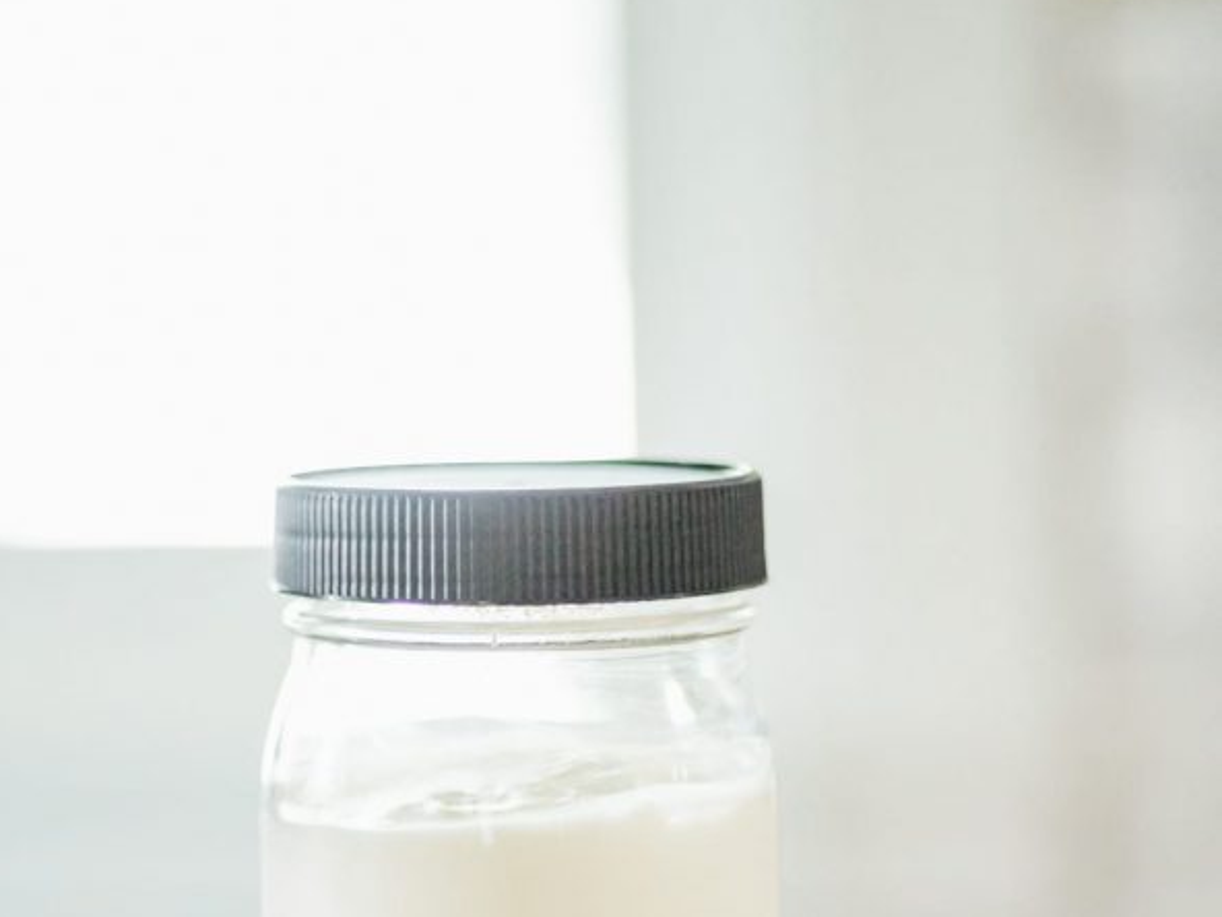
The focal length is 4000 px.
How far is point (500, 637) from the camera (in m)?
0.626
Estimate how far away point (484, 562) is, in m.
0.603
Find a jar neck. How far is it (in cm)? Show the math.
Position in the image: (521, 624)
Endpoints: (287, 624), (750, 620)
Span in the image = √((750 - 287)² + (624 - 620)²) = 463 px
Actual span ≈ 7.2 cm
Distance = focal length · actual span / span in the image = 4000 · 7.2 / 463 = 62.2 cm
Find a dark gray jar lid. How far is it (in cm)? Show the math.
Position in the image: (521, 533)
Endpoints: (275, 542), (762, 529)
Span in the image = √((762 - 275)² + (542 - 529)²) = 487 px
Actual span ≈ 7.4 cm
Distance = focal length · actual span / span in the image = 4000 · 7.4 / 487 = 60.8 cm
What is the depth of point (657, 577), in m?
0.610
